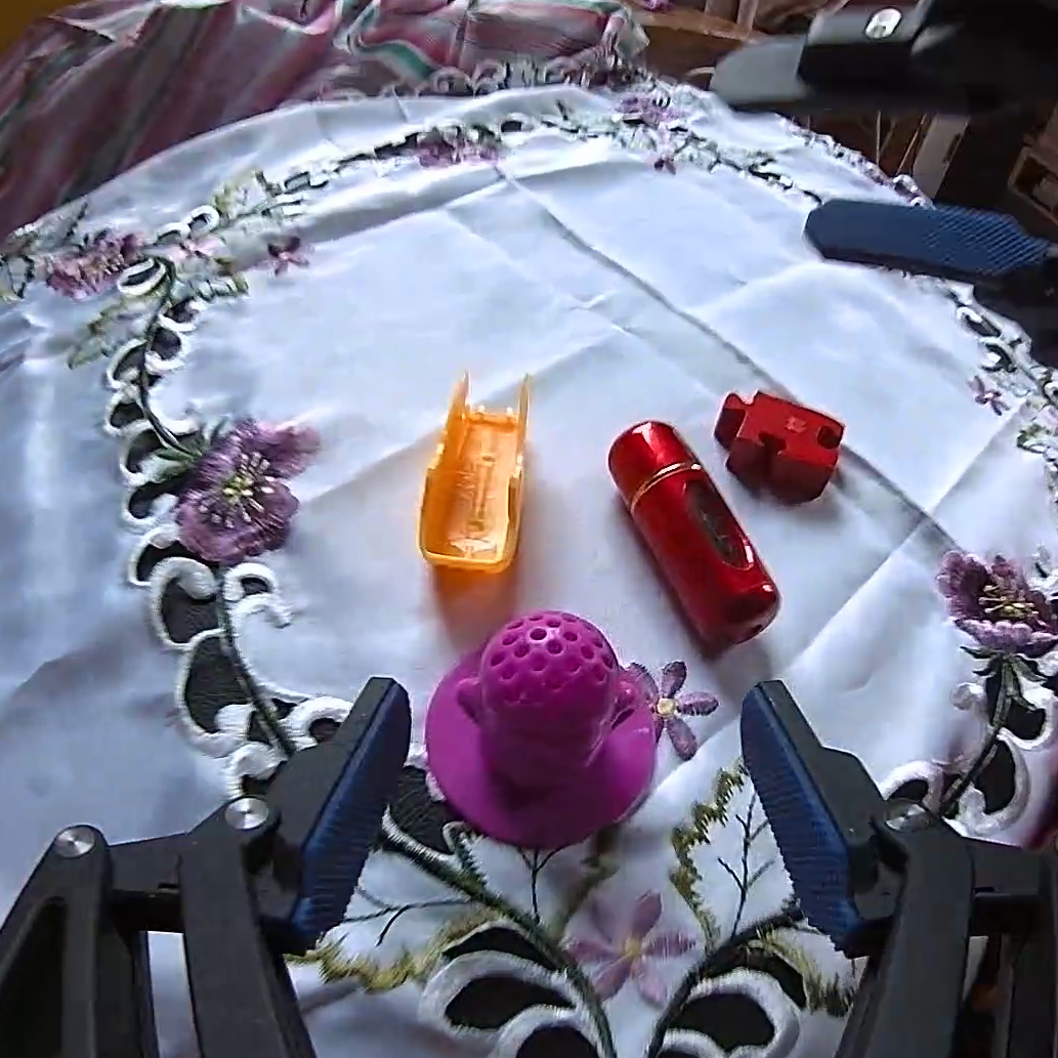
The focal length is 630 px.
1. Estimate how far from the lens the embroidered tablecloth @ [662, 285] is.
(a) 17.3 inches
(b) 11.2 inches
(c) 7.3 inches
(b)
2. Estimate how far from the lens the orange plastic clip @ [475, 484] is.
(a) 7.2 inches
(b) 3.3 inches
(a)
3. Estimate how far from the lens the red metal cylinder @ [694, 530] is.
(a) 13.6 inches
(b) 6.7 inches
(b)
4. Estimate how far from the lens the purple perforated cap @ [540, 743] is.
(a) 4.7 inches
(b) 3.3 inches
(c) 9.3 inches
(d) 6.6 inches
(a)
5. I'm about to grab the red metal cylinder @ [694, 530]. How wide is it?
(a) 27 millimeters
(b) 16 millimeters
(a)
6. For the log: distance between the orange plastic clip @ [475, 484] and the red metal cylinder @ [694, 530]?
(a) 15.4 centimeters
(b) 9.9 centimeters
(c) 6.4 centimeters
(c)
